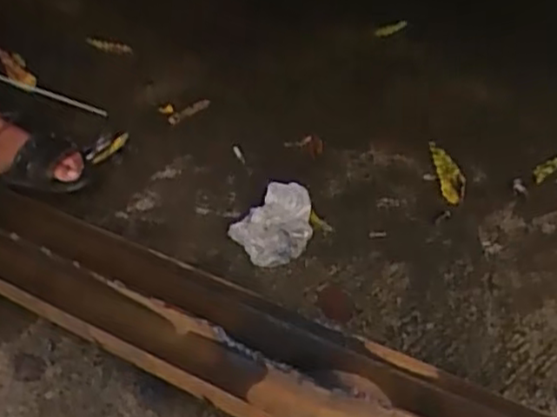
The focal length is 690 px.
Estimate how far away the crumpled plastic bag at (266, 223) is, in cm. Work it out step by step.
Opposite edges: (308, 192), (249, 257)
Real size ≈ 13.8 cm
Size in the image = √((308 - 249)² + (257 - 192)²) = 88 px
Distance from the camera = focal length · real size / size in the image = 690 · 13.8 / 88 = 108.2 cm
